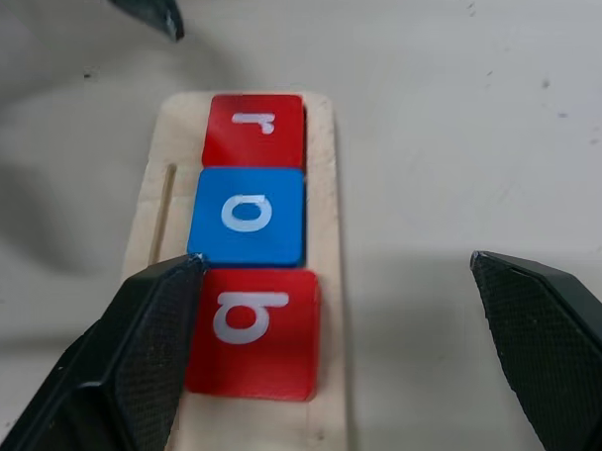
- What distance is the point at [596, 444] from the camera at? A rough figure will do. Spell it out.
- six centimetres
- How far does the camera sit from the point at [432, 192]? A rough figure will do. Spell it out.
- thirteen centimetres
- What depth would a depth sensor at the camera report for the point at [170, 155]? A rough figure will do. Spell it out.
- thirteen centimetres
